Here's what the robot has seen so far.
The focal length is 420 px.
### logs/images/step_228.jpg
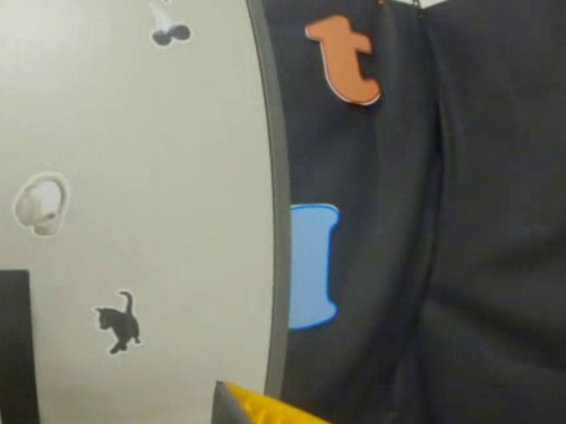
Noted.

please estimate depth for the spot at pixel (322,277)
Roughly 111.4 cm.

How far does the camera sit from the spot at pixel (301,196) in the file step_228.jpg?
Roughly 110.5 cm.

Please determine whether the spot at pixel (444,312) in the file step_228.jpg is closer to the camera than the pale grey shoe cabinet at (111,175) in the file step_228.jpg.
Nope.

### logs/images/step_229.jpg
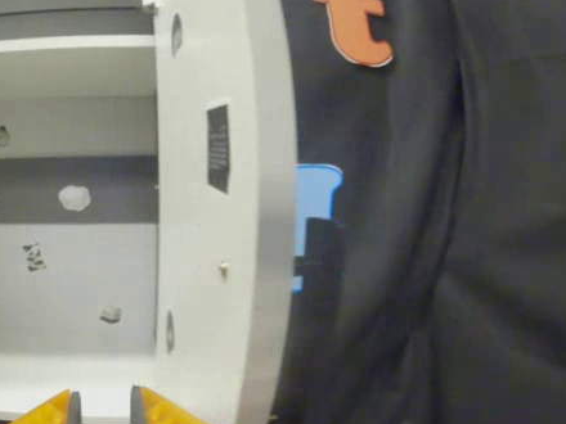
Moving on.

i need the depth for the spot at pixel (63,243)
Roughly 58.3 cm.

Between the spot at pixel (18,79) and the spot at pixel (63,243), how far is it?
Roughly 30.8 cm.

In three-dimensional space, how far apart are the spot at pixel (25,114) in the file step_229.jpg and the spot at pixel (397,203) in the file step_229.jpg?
Roughly 92.5 cm.

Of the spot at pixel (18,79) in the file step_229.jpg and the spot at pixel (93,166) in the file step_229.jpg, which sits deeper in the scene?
The spot at pixel (93,166) in the file step_229.jpg.

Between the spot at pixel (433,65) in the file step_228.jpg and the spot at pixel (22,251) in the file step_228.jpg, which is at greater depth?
The spot at pixel (433,65) in the file step_228.jpg.

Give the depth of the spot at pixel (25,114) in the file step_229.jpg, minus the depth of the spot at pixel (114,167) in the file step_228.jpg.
23.9 cm.

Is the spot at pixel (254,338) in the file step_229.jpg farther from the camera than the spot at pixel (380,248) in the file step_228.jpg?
Nope.

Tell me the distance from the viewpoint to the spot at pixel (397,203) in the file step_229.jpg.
Roughly 110.9 cm.

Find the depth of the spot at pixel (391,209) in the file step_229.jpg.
Roughly 112.0 cm.

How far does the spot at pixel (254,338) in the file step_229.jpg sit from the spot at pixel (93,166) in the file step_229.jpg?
Roughly 55.2 cm.

